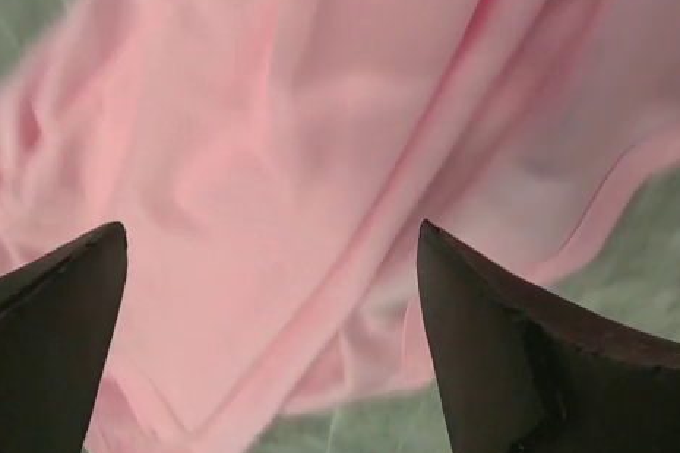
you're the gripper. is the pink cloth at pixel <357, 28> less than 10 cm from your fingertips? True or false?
True

